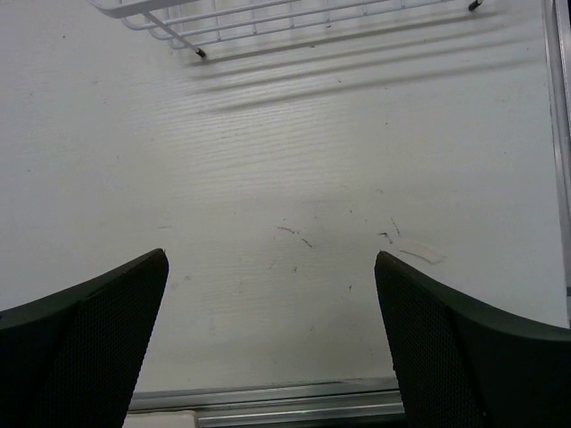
Pixel (424, 177) appears at a camera distance of 0.298 meters.
Of pixel (53, 240) and pixel (547, 75), the more remote from the camera is pixel (53, 240).
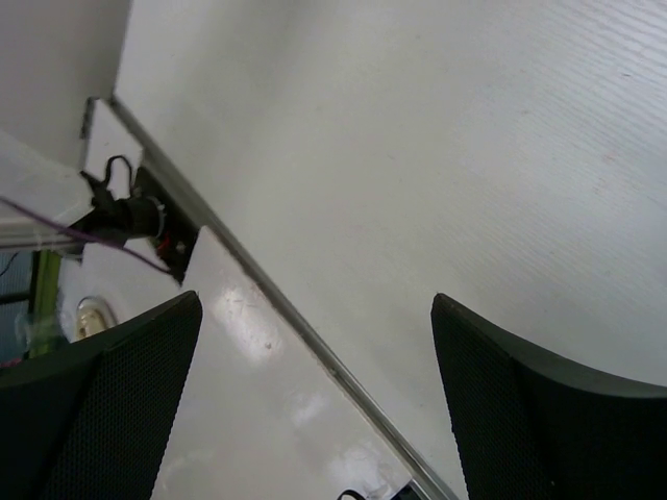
Pixel (377, 301) appears at a camera distance of 0.404 meters.
Of pixel (278, 59) and pixel (570, 375), the more remote from the camera is pixel (278, 59).
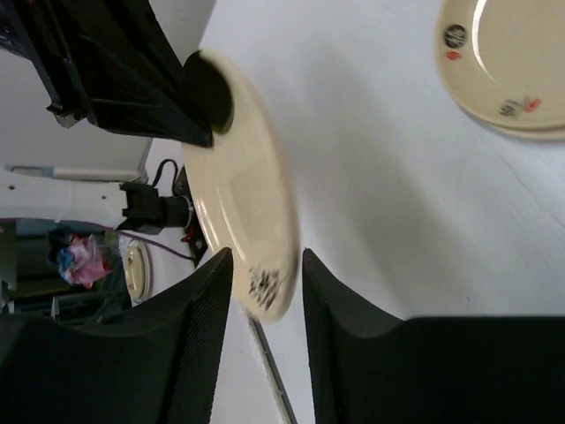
Pixel (525, 270) appears at a camera distance of 0.251 meters.
Of pixel (89, 316) and pixel (355, 132), the more remote from the camera is pixel (89, 316).
